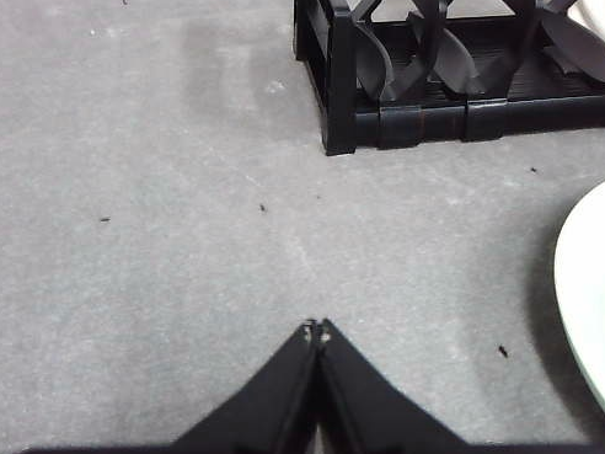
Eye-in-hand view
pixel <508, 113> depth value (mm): 310
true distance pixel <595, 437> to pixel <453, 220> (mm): 111
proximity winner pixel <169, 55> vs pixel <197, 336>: pixel <197, 336>
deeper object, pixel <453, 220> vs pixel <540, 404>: pixel <453, 220>
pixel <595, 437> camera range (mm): 192
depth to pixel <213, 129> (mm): 316
